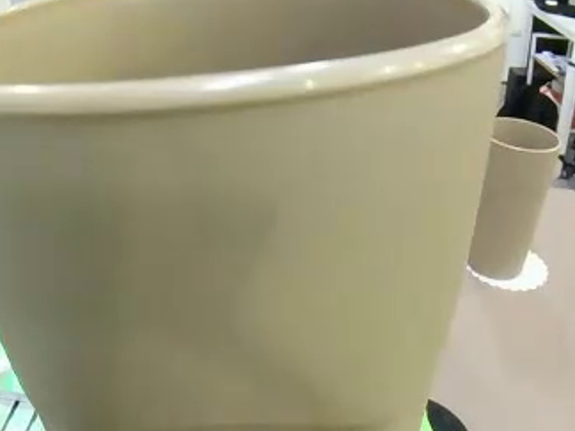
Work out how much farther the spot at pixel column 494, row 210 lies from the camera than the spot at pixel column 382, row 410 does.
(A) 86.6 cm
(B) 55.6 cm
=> (B)
